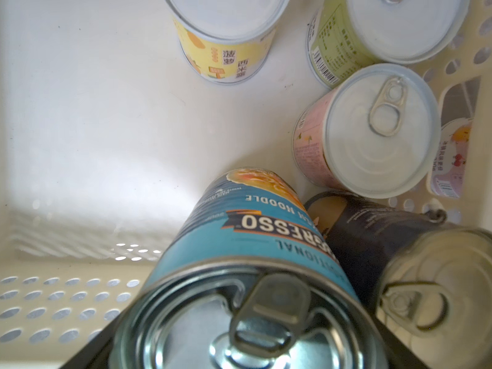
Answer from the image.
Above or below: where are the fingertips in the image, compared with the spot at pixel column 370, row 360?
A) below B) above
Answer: B)
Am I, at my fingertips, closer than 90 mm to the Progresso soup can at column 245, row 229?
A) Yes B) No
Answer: A)
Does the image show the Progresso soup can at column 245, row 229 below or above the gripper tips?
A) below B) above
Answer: B)
